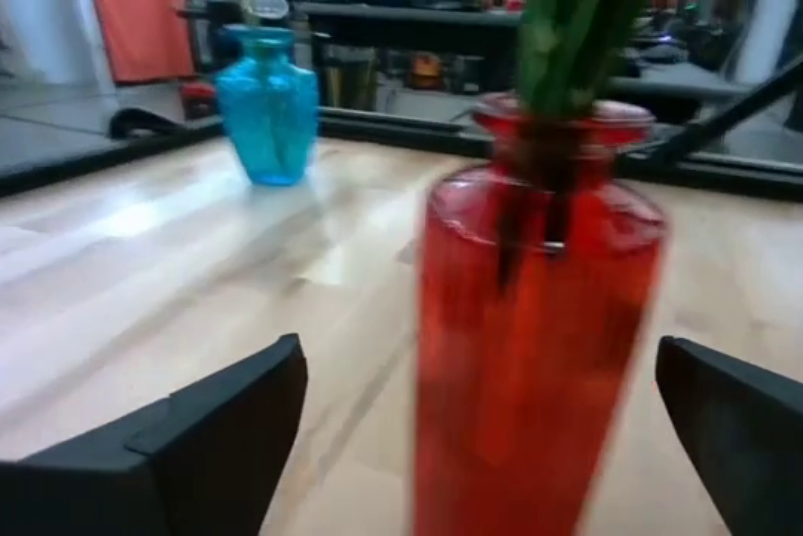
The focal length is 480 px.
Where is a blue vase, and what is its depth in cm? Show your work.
Position in the image: (266, 90)
Edges: (219, 105), (317, 105)
Size in the image = 317 - 219 = 98 px
True size ≈ 8.2 cm
Distance = focal length × true size / size in the image = 480 × 8.2 / 98 = 40.2 cm
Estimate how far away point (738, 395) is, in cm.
8.1
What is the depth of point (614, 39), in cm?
7.8
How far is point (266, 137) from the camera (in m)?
0.41
